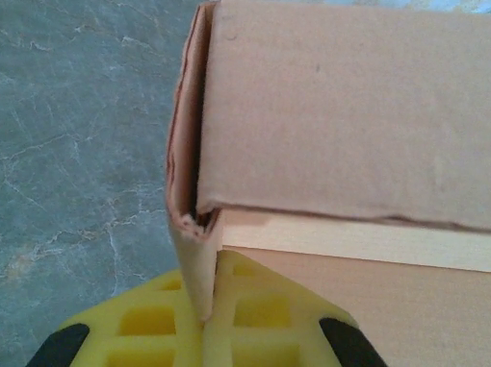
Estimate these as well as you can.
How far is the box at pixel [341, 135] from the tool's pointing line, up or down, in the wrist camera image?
0.049 m up
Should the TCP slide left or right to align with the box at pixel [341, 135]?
right
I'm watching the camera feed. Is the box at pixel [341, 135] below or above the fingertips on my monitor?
above
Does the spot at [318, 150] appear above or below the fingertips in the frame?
above
